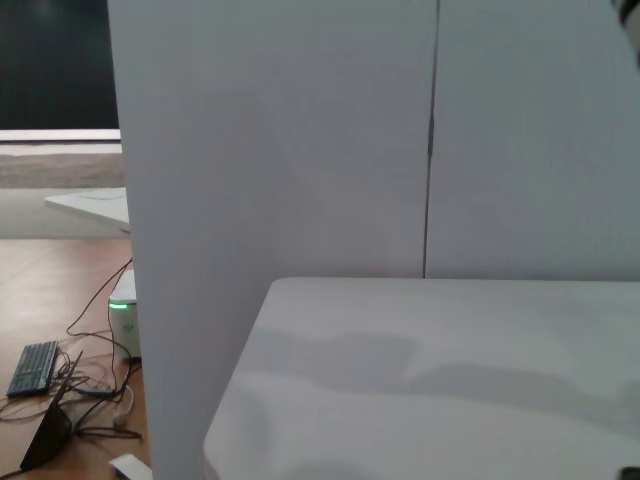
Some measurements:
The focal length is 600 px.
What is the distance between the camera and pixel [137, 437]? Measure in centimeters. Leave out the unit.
165.0
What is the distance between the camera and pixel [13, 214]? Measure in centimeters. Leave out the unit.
355.7
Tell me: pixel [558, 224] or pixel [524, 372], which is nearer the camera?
pixel [524, 372]
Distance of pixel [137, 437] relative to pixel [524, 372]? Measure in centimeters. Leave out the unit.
139.8
